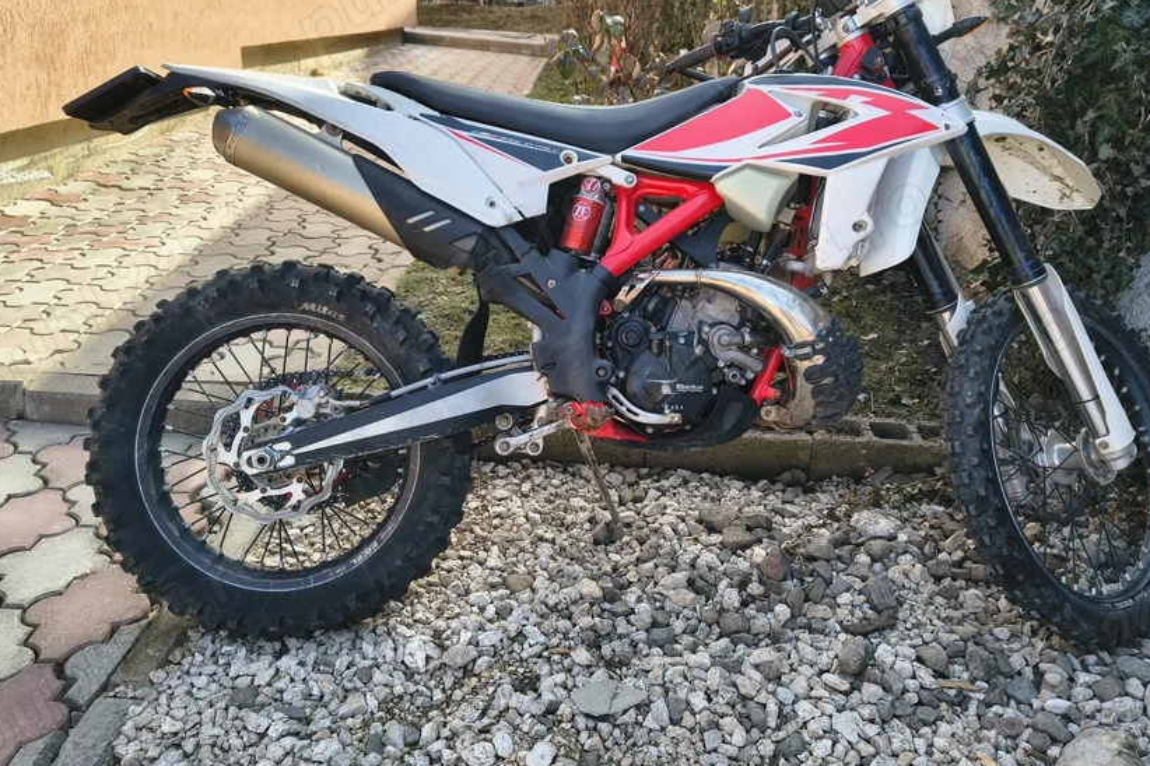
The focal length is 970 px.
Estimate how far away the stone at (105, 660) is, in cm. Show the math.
Edges: (143, 619), (81, 711)
Actual size ≈ 18.3 cm
Size in the image = √((143 - 81)² + (711 - 619)²) = 111 px
Depth = focal length × actual size / size in the image = 970 × 18.3 / 111 = 159.9 cm
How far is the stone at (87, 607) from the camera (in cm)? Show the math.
Edges: (28, 644), (137, 585)
Actual size ≈ 21.6 cm
Size in the image = √((137 - 28)² + (644 - 585)²) = 124 px
Depth = focal length × actual size / size in the image = 970 × 21.6 / 124 = 169.0 cm
